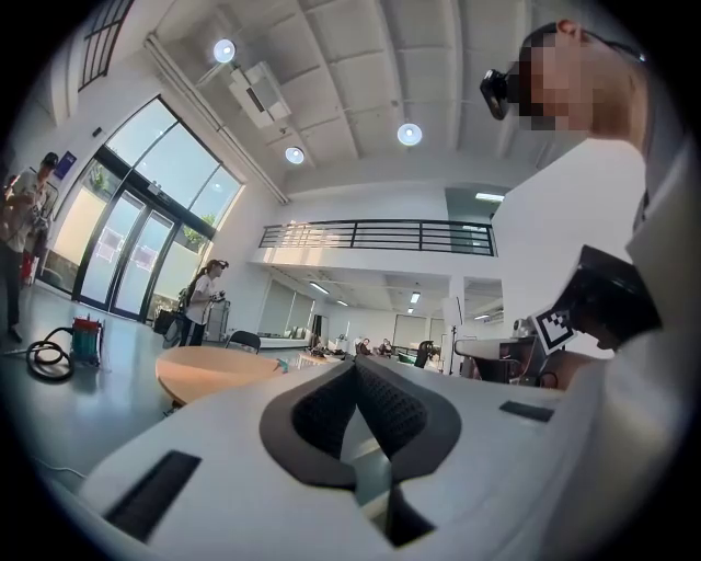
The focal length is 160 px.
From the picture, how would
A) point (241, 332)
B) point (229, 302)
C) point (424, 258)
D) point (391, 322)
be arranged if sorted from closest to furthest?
point (241, 332)
point (424, 258)
point (229, 302)
point (391, 322)

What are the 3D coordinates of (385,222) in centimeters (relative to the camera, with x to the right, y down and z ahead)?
(73.9, -125.5, 355.0)

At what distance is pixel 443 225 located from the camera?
3.206 meters

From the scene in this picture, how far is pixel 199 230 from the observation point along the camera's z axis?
3035 mm

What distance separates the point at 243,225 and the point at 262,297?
2294 millimetres

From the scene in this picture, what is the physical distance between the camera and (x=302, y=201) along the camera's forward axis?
475.6 centimetres

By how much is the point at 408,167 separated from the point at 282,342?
284.97 inches

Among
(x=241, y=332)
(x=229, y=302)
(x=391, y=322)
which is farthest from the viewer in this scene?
(x=391, y=322)

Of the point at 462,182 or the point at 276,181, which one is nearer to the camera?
the point at 462,182

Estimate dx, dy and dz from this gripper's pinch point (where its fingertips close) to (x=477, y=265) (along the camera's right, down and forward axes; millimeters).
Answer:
(2246, -294, 2456)

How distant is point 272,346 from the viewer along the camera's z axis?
17.852 feet

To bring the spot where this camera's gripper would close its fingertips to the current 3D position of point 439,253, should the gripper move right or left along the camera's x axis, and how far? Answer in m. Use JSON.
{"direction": "right", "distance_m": 1.617}

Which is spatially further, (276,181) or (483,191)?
(276,181)

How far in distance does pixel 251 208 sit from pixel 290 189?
1.418 m

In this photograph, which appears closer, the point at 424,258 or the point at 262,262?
the point at 424,258

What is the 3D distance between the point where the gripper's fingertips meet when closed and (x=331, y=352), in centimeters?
341.6

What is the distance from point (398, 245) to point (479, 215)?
10.455ft

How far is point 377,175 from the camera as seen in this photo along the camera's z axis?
392.2 centimetres

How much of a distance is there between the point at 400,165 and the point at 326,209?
2.319 metres

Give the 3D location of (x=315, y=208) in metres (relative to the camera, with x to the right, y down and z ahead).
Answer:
(-1.022, -2.007, 4.447)

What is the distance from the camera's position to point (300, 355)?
2982 millimetres

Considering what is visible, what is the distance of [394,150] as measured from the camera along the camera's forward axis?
12.930 ft

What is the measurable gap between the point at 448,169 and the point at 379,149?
199.4 centimetres

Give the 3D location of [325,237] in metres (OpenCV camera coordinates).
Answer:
(-0.637, -1.026, 3.951)

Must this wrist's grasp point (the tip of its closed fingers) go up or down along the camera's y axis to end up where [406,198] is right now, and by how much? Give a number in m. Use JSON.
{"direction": "up", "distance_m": 1.996}

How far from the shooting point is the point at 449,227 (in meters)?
3.181

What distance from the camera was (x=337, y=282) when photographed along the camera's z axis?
475.5cm
